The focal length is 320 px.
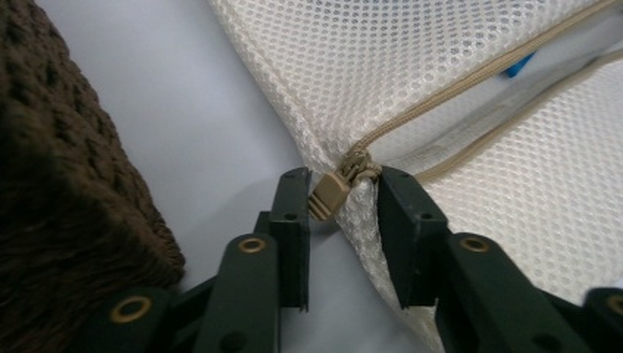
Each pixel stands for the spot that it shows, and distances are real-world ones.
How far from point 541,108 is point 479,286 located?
0.15 metres

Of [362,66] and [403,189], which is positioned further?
[362,66]

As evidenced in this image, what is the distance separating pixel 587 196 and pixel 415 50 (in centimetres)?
10.2

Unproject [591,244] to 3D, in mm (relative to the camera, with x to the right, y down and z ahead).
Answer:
(113, 28, 128)

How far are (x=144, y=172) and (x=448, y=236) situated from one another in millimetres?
106

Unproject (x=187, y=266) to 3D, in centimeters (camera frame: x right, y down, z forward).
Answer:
(-4.6, 3.3, 11.6)

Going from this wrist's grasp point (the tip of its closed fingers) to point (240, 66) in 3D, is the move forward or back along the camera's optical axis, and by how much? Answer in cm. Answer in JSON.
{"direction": "forward", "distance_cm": 3.5}

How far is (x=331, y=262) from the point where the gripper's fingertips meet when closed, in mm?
31

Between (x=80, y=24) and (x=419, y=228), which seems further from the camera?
(x=80, y=24)

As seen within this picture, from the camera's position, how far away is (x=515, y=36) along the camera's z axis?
0.454 ft

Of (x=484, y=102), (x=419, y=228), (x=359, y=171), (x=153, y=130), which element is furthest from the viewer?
(x=484, y=102)

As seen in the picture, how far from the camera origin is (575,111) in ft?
0.55

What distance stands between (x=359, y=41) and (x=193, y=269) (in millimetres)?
127

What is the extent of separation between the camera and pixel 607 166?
0.508 feet

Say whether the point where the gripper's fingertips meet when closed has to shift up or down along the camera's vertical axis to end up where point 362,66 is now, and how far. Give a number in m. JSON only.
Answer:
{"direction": "up", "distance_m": 0.057}

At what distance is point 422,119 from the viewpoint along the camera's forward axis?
145mm

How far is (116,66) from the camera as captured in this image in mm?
142

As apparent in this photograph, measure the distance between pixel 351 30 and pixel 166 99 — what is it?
0.10 m

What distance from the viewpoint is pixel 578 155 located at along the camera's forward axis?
0.16 meters

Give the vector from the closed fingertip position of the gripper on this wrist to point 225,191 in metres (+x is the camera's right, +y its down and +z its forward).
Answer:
(-0.043, -0.001, 0.012)

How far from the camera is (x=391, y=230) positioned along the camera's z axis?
88mm

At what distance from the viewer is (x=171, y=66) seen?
145mm

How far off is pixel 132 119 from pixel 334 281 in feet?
0.35

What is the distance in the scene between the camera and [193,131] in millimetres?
128

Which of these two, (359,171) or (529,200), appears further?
(529,200)

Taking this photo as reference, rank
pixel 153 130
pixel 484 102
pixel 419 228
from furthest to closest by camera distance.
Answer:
1. pixel 484 102
2. pixel 153 130
3. pixel 419 228

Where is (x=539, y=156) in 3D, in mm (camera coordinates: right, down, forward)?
(108, -10, 150)
